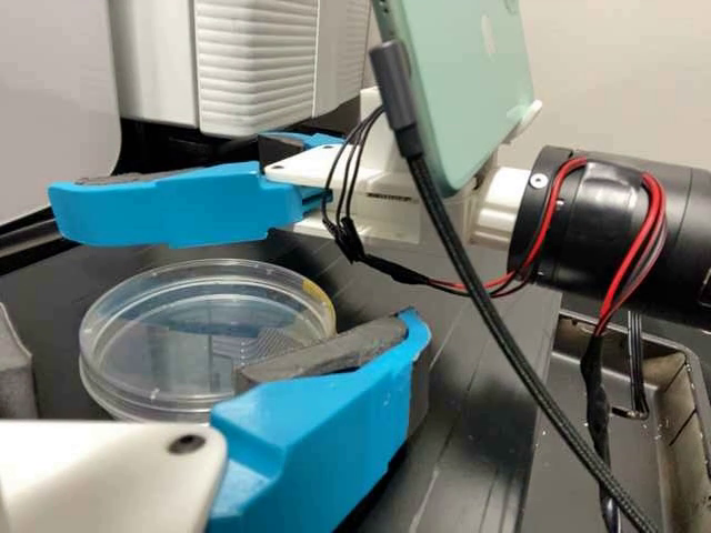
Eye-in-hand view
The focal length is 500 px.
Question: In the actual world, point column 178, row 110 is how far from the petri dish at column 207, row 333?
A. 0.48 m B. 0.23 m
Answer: B. 0.23 m

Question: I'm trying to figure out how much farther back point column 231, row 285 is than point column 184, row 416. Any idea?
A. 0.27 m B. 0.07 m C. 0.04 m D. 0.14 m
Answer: B. 0.07 m

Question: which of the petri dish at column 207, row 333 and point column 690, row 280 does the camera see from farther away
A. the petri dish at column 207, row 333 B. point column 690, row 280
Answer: A. the petri dish at column 207, row 333

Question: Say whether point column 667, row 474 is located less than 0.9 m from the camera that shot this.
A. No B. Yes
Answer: B. Yes

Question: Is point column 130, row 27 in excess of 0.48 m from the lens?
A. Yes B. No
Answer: B. No

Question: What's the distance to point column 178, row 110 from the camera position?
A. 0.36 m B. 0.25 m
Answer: A. 0.36 m

